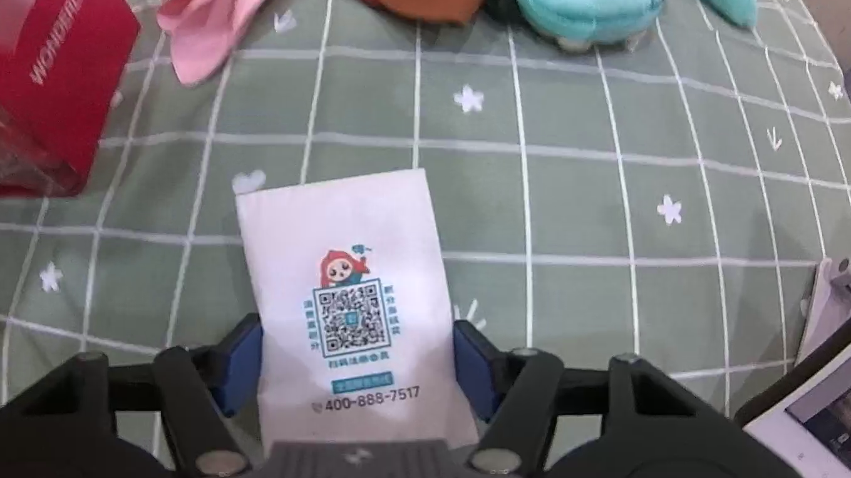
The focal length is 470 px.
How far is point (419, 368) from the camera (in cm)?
13.0
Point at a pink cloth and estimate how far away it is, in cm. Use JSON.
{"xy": [204, 17], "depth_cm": 22.4}
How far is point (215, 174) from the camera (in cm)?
20.3
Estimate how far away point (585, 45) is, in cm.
20.3
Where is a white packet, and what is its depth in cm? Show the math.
Position in the image: (343, 258)
Edge pixels: (263, 332), (450, 305)
Size in pixels = sqrt((450 - 263)^2 + (332 - 305)^2) = 189 px
Real size ≈ 5.6 cm
Distance from the camera = focal length * real size / size in pixels = 470 * 5.6 / 189 = 13.9 cm
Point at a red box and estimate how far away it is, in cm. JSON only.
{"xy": [20, 116], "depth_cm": 15.5}
